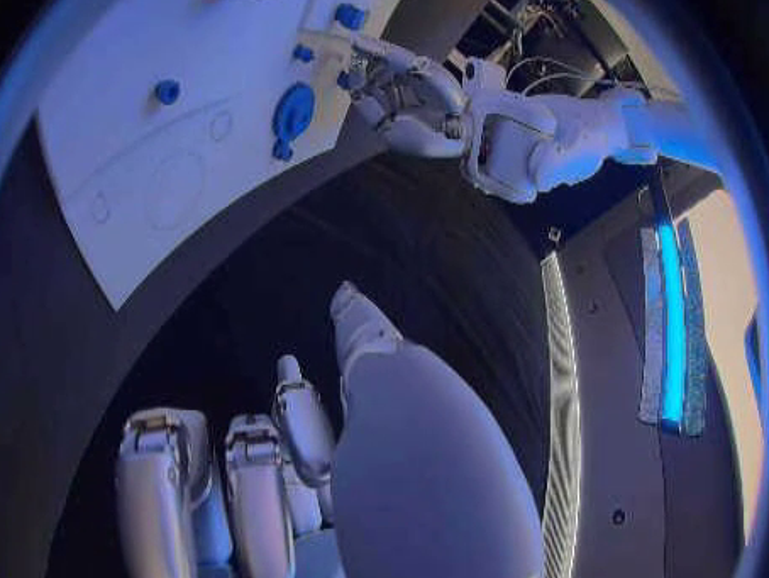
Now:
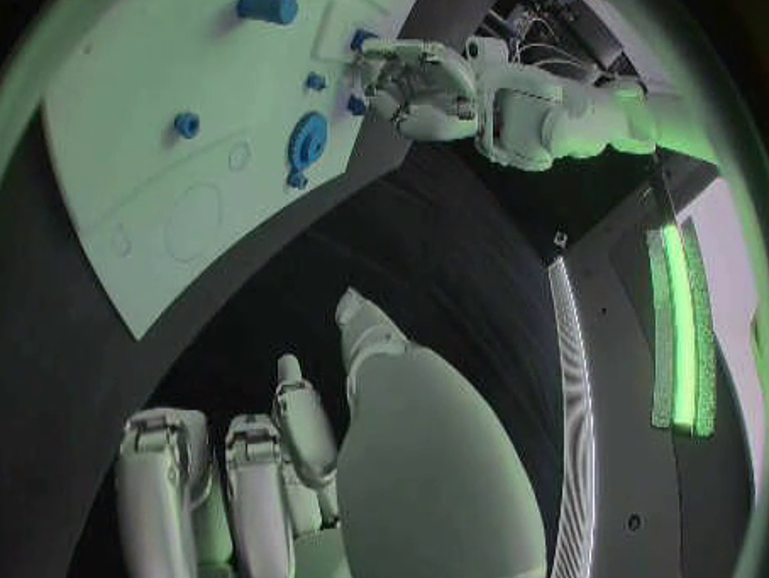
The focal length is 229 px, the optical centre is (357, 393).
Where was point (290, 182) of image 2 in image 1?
[275, 153]
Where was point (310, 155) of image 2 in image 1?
[296, 127]
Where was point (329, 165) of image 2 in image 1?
[316, 139]
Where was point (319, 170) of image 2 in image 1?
[306, 143]
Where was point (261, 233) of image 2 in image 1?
[246, 205]
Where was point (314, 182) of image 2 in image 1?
[300, 155]
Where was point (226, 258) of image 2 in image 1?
[208, 229]
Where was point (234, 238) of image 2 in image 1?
[217, 208]
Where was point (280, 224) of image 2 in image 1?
[265, 197]
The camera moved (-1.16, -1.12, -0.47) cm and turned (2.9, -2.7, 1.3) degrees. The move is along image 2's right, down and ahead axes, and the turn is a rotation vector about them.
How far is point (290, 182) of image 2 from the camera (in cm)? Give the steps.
Same point in image 1: (275, 153)
Lens distortion: too large to triangulate
Depth by eye ≈ 23.6 cm
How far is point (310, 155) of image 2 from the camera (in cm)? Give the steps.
Same point in image 1: (296, 127)
Lens distortion: too large to triangulate
Depth by eye ≈ 21.2 cm
